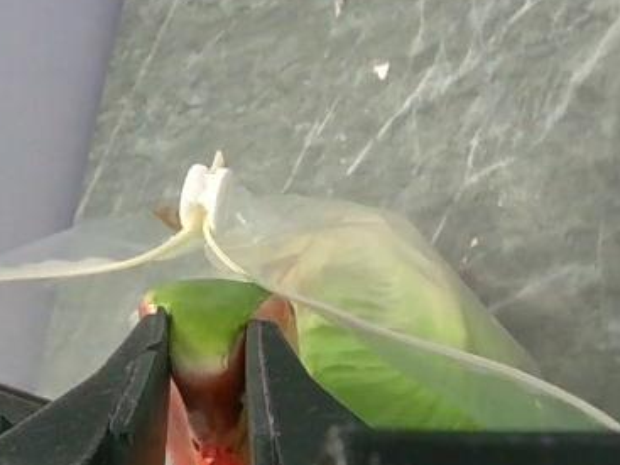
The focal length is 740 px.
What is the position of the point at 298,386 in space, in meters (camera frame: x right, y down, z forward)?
(-0.002, 0.021, 0.102)

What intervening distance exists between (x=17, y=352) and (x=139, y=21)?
324 mm

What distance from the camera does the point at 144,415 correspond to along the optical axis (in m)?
0.090

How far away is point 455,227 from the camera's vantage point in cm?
41.4

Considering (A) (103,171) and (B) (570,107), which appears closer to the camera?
(B) (570,107)

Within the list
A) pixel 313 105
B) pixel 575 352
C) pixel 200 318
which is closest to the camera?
pixel 200 318

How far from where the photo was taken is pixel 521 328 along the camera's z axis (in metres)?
0.375

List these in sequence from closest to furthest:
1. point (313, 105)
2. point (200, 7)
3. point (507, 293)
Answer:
point (507, 293) < point (313, 105) < point (200, 7)

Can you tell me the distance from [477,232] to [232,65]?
0.263 metres

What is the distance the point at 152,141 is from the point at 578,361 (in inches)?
15.52

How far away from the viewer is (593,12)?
0.395 metres

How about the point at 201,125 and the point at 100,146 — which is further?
the point at 100,146

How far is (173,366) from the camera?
0.137 metres

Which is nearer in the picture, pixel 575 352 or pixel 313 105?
pixel 575 352

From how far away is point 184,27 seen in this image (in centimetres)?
62.9

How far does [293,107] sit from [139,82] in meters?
0.202

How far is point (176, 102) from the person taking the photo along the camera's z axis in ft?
1.999

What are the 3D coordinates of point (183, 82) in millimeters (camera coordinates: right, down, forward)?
(-107, -126, 609)

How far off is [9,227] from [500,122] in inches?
17.37

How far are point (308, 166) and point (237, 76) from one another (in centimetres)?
11.8

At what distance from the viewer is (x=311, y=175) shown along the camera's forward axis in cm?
49.0

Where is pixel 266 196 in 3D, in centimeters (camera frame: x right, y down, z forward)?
(-3.2, -2.5, 51.1)

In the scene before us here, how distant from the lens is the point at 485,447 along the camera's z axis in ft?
0.114
